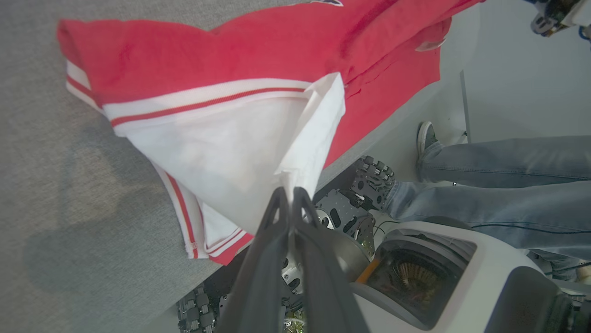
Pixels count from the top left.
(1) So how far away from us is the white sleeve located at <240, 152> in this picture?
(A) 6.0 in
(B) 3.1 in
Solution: (A) 6.0 in
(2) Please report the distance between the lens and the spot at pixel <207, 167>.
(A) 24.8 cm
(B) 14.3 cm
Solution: (B) 14.3 cm
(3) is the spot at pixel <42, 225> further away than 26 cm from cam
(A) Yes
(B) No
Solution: (B) No
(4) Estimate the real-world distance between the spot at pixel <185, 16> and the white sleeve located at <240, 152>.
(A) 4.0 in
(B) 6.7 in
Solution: (A) 4.0 in
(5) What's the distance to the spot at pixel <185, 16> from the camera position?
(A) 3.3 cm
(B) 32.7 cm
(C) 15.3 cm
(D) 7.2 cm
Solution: (C) 15.3 cm
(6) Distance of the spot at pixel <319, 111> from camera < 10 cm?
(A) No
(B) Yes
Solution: (A) No
